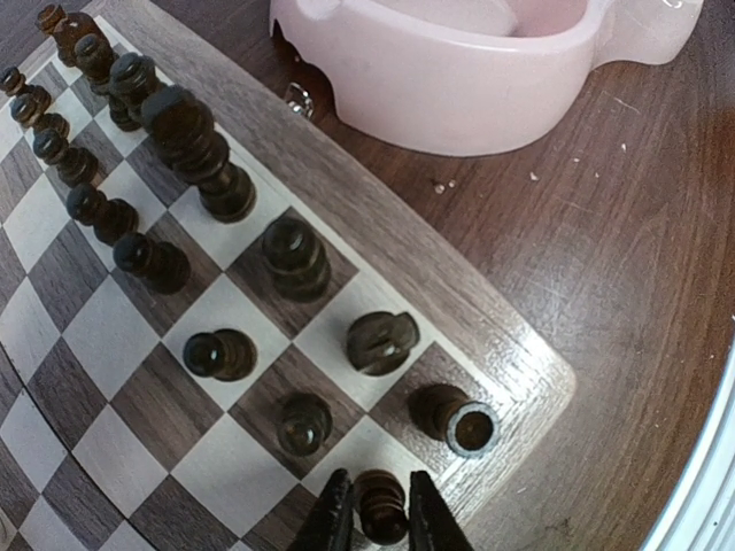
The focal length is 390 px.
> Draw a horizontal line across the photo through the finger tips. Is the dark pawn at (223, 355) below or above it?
above
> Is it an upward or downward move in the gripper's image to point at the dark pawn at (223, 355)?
up
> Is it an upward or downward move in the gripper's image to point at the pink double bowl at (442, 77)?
up
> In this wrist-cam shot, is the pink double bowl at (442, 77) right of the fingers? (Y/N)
Y
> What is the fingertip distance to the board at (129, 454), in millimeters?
82 mm
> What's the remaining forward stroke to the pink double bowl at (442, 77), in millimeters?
72 mm
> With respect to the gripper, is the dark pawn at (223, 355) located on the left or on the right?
left
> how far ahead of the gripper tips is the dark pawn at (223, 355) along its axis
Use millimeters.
8 mm
